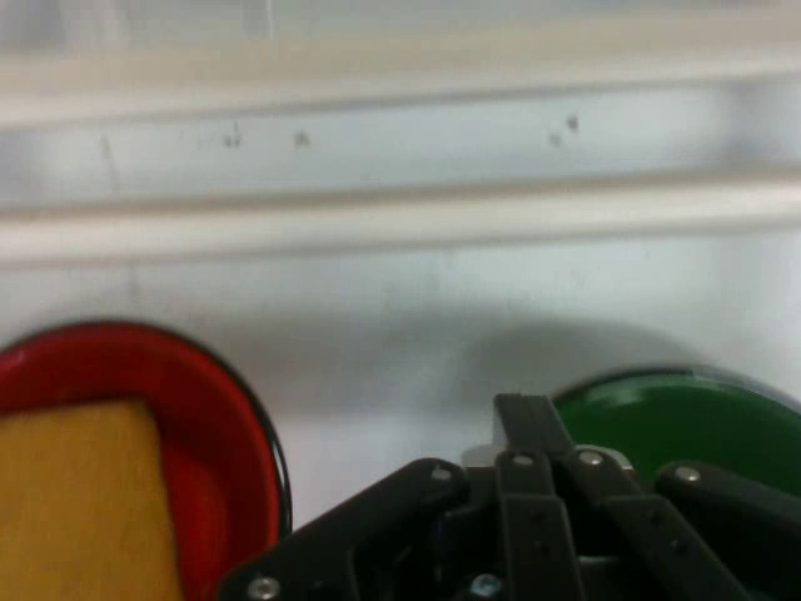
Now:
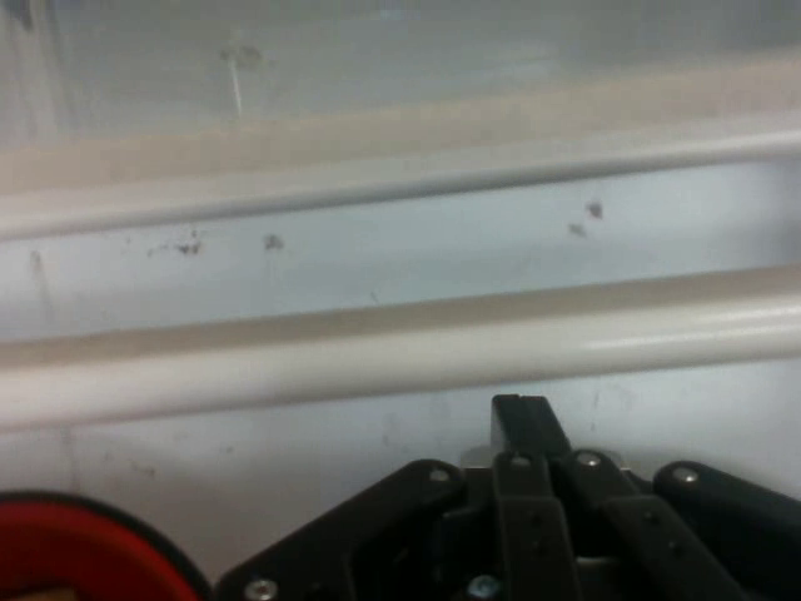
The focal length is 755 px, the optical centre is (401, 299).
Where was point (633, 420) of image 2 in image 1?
[586, 297]
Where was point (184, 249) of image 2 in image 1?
[228, 141]
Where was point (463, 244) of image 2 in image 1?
[459, 147]
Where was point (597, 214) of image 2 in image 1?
[574, 127]
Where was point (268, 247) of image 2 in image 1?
[298, 143]
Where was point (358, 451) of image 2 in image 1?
[364, 311]
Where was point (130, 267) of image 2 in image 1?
[183, 152]
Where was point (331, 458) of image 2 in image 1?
[342, 316]
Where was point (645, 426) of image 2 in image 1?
[595, 302]
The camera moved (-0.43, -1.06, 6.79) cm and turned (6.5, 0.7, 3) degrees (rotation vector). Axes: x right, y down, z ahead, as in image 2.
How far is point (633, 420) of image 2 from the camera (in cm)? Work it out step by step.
Same point in image 1: (586, 297)
Lens distortion: small
Without the rotation = (586, 297) rotated by (-6.5, -0.7, -3) degrees = (579, 373)
Parallax in x = 579 − 633 = -54 px
Pixels from centre = 579 − 401 = 178 px
Depth = (focal length × move right − pixels from centre × move ahead) ÷ parallax = (755 × (-0.43) − 178 × 6.79) ÷ (-54) = (-324.65 − 1208.62) ÷ (-54) = -1533.27 ÷ (-54) = 28.4 cm
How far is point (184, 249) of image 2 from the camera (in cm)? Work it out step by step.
Same point in image 1: (228, 141)
Lens distortion: small
Without the rotation = (228, 141) rotated by (-6.5, -0.7, -3) degrees = (215, 238)
Parallax in x = 215 − 184 = 31 px
Pixels from centre = 215 − 401 = -186 px
Depth = (focal length × move right − pixels from centre × move ahead) ÷ parallax = (755 × (-0.43) − (-186) × 6.79) ÷ 31 = (-324.65 − (-1262.94)) ÷ 31 = 938.29 ÷ 31 = 30.3 cm
